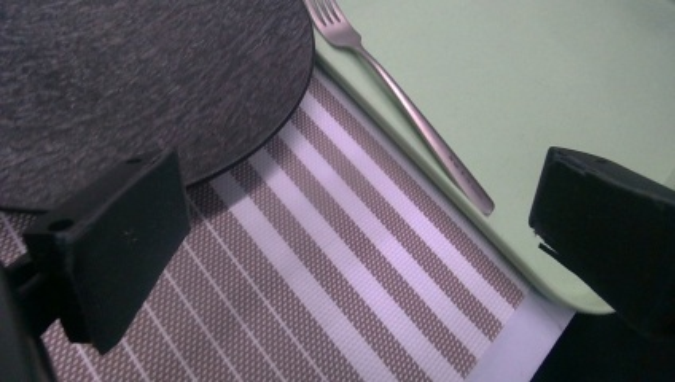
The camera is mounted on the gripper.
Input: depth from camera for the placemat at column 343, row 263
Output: 6.5 in
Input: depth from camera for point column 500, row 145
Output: 8.6 in
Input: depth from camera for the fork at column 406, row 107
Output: 8.2 in
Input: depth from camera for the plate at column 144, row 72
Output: 7.1 in
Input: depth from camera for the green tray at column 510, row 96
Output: 9.4 in
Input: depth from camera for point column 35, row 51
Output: 6.8 in
